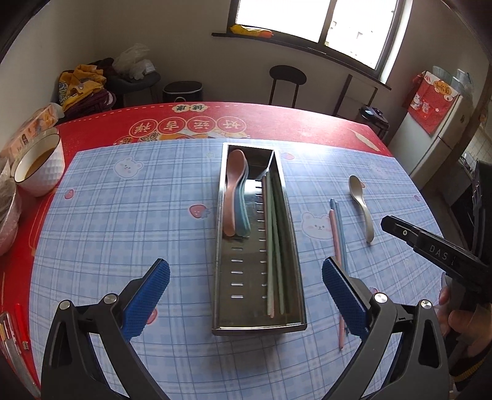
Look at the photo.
How far away does the grey spoon sit from the point where this was shot? Use mm. Answer in a sentence. -> Its depth is about 346 millimeters.
Planning a pinch grasp: is the metal tray narrower than the 200 millimeters finger gap? Answer yes or no. -> yes
Let me check the distance from the black stool at (280,72) to the metal tray at (240,292). Use mm. Answer in a sentence. -> It's about 1238 millimeters.
Any idea how far the pink chopstick at (332,211) is from the grey spoon at (354,184)? Use mm. Tell me briefly. -> About 103 millimeters.
